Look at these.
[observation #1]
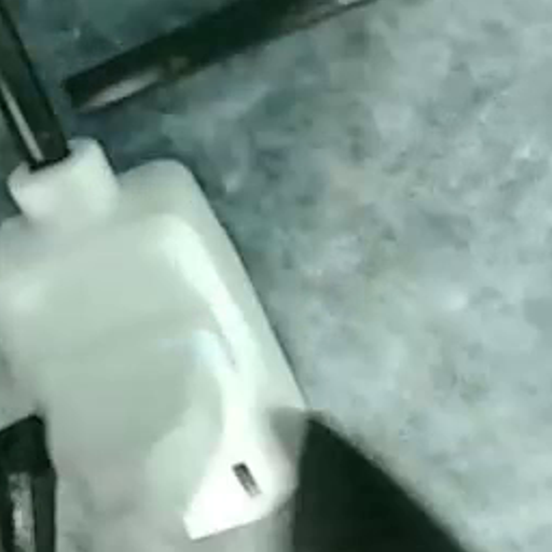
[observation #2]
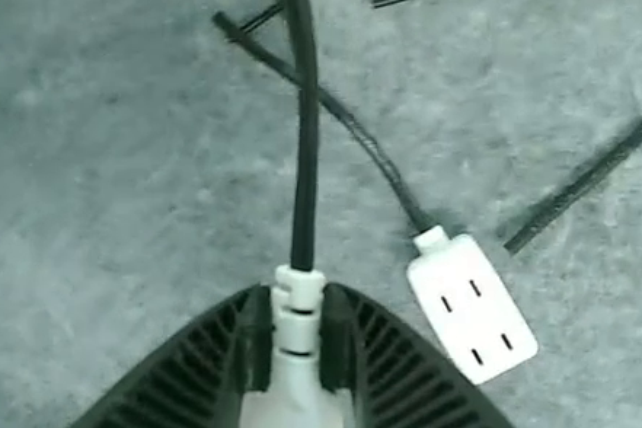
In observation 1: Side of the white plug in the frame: left.
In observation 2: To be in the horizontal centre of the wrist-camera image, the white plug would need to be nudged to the left.
